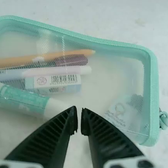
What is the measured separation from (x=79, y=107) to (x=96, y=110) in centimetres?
1.9

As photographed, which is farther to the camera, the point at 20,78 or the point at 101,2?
the point at 101,2

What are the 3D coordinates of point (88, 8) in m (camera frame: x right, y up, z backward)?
(0.008, 0.121, -0.283)

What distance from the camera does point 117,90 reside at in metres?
0.21

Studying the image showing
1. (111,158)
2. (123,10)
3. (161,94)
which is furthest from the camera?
(123,10)

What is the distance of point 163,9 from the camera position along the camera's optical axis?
31.3 centimetres

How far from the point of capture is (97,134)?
103mm

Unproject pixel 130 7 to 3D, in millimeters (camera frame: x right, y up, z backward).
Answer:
(81, 131, -302)

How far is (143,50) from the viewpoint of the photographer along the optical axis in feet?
0.71

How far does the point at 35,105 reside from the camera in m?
0.16

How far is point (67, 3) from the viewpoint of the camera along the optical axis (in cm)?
28.4

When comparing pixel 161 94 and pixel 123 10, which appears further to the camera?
pixel 123 10

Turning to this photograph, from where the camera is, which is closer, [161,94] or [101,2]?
[161,94]

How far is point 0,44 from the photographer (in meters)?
0.22

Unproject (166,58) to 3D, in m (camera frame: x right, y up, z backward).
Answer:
(0.118, 0.037, -0.248)

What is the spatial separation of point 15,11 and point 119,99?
0.19 metres

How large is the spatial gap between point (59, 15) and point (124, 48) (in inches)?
4.46

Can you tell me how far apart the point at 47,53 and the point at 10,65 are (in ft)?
0.14

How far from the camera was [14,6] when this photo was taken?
0.26m

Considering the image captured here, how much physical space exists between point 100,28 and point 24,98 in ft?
0.53

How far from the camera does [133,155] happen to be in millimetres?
83

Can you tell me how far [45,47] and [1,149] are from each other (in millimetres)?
128

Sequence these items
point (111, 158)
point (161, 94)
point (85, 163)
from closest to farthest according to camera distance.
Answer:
1. point (111, 158)
2. point (85, 163)
3. point (161, 94)
